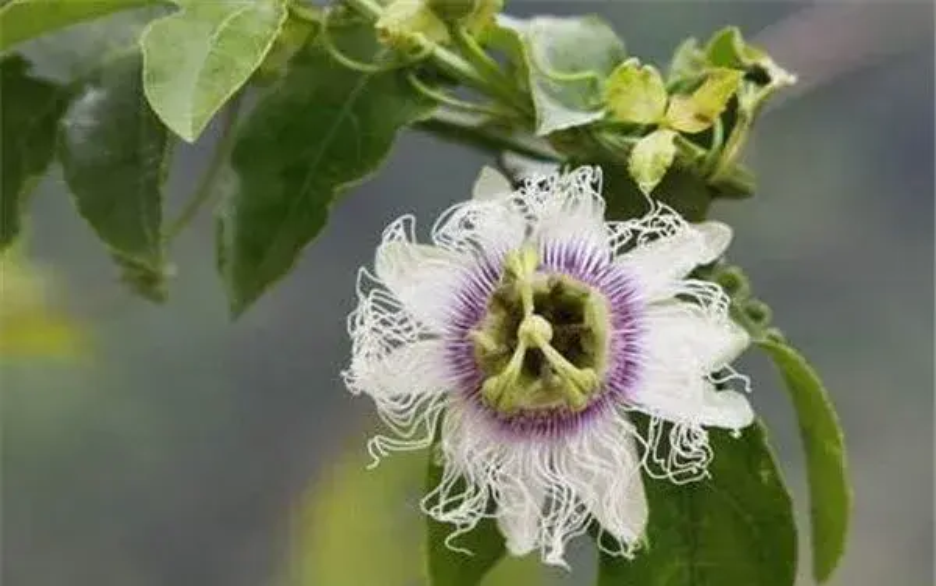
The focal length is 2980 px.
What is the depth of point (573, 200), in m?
0.480
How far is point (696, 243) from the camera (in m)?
0.475
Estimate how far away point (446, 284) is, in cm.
47.5
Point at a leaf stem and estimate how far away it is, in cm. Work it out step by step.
Position in the image: (211, 169)
Edge pixels: (170, 240), (242, 91)
Apparent span = sqrt((242 - 170)**2 + (240 - 91)**2) = 165 px
Real span ~ 3.2 cm
Distance from the camera = focal length * real span / apparent span = 2980 * 3.2 / 165 = 57.8 cm
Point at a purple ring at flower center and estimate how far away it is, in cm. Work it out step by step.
Position in the image: (618, 337)
Edge pixels: (459, 388), (635, 292)
Apparent span = sqrt((635 - 459)**2 + (388 - 292)**2) = 200 px
Real span ~ 3.2 cm
Distance from the camera = focal length * real span / apparent span = 2980 * 3.2 / 200 = 47.7 cm
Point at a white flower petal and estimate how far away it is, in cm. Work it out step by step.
Position in the image: (610, 477)
Edge pixels: (595, 421), (629, 544)
Apparent span = sqrt((629 - 595)**2 + (544 - 421)**2) = 128 px
Real span ~ 2.0 cm
Distance from the camera = focal length * real span / apparent span = 2980 * 2.0 / 128 = 46.6 cm
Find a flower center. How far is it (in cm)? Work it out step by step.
Position in the image: (540, 340)
Edge pixels: (535, 250), (540, 410)
Apparent span = sqrt((540 - 535)**2 + (410 - 250)**2) = 160 px
Real span ~ 2.5 cm
Distance from the camera = focal length * real span / apparent span = 2980 * 2.5 / 160 = 46.6 cm
